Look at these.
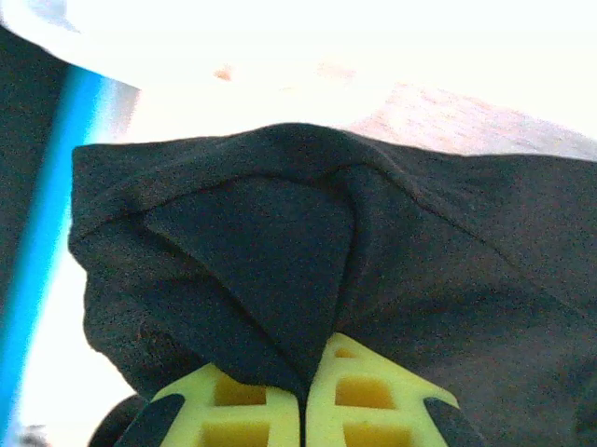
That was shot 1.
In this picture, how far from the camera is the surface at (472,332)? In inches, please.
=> 7.2
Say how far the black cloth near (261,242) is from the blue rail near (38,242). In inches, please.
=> 14.2
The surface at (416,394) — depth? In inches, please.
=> 2.5
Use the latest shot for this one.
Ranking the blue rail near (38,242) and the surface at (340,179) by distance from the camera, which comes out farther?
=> blue rail near (38,242)
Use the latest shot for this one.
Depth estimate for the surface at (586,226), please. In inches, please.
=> 9.4
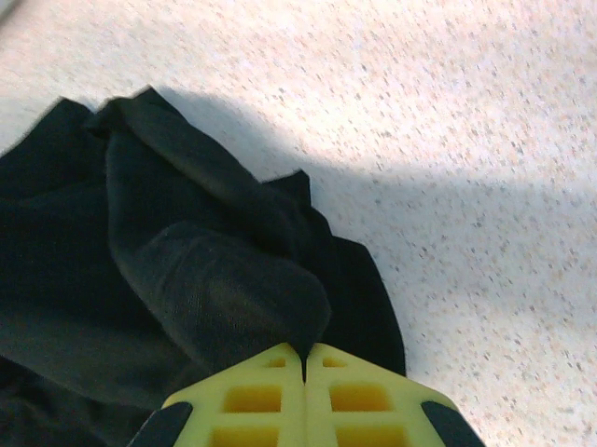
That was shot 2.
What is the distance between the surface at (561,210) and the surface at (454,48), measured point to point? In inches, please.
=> 6.5
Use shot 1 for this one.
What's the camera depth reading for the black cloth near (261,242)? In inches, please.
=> 3.1
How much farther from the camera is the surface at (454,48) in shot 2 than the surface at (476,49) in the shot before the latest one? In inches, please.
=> 1.7
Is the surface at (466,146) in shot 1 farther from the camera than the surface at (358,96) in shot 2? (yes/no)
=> no
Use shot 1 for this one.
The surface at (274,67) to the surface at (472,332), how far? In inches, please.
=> 7.6
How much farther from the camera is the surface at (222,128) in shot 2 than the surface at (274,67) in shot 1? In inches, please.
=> 4.1
